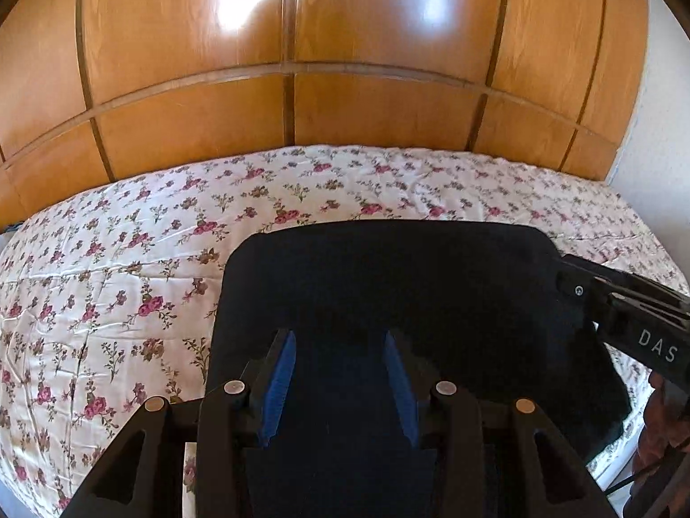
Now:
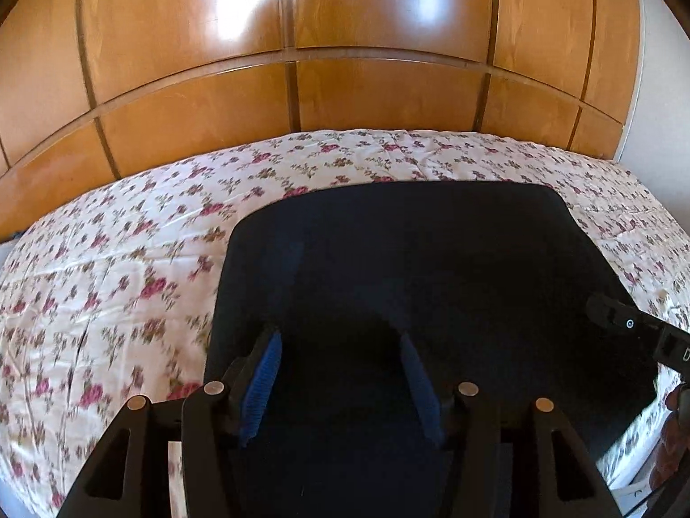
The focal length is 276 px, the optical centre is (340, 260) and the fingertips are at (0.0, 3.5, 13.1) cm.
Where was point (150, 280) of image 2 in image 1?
[147, 298]
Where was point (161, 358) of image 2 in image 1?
[161, 377]
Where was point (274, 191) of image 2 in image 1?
[266, 213]
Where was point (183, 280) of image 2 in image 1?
[179, 301]
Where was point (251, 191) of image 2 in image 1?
[244, 211]
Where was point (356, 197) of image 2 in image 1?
[346, 233]
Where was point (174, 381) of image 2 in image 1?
[175, 399]
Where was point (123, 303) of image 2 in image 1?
[121, 318]
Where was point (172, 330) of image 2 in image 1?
[171, 350]
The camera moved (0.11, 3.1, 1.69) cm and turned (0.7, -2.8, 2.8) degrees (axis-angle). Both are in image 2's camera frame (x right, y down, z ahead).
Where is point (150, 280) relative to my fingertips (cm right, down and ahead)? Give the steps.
Match in image 1: (147, 298)
Lens distortion: too large to triangulate
Depth: about 22.0 cm
Right of the camera: about -18.3 cm
Down from the camera: about 2.0 cm
Offset = (right, down, depth) - fingertips = (-18.3, 2.0, 22.0) - (0.0, 3.5, 13.1) = (-18.3, -1.5, 8.9) cm
Between the fingers? no
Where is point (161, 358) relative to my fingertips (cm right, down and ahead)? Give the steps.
Match in image 1: (161, 377)
Lens distortion: too large to triangulate
Depth: about 16.6 cm
Right of the camera: about -13.5 cm
Down from the camera: about 7.4 cm
Offset = (right, down, depth) - fingertips = (-13.5, 7.4, 16.6) - (0.0, 3.5, 13.1) = (-13.5, 3.9, 3.5) cm
Between the fingers? no
